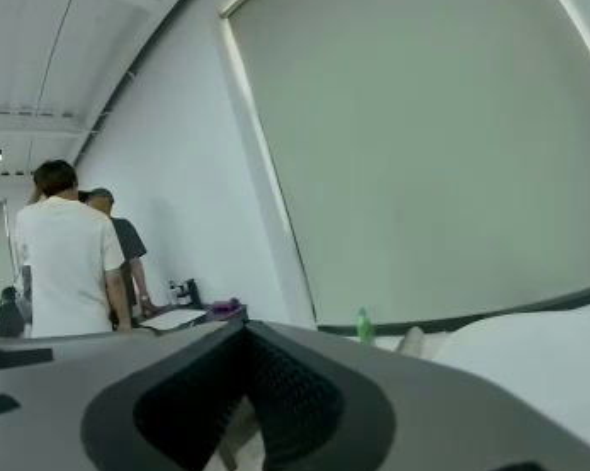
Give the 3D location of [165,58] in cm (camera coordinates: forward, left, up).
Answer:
(147.2, 92.3, 131.2)

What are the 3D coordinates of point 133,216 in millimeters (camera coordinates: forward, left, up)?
(2065, 1478, 145)

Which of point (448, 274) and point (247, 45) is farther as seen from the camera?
point (247, 45)

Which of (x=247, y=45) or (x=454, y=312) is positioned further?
(x=247, y=45)

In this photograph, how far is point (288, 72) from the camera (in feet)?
4.048

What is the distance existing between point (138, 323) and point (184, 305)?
0.359 meters

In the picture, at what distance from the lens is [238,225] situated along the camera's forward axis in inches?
54.17

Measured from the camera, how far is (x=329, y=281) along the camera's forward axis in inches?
54.37

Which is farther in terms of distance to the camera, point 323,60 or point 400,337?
point 400,337

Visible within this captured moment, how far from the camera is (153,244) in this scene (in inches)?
76.07

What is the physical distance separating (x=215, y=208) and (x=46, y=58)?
2.045 metres

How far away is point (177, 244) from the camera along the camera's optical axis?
5.695ft

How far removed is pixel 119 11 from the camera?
3.902ft

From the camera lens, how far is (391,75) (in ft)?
3.270

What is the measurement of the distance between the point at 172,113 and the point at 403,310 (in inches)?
72.38

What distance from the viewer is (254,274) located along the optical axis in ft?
4.550

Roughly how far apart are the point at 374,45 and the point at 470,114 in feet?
1.699

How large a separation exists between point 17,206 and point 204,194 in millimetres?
4005

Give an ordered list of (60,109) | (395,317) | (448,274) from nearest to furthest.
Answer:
(448,274)
(395,317)
(60,109)

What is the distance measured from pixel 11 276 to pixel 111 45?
3.842 m

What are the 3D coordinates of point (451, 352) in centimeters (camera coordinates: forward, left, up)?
(68.8, -45.3, -33.9)

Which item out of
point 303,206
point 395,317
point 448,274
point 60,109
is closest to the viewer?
point 448,274

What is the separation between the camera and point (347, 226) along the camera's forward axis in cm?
126.2
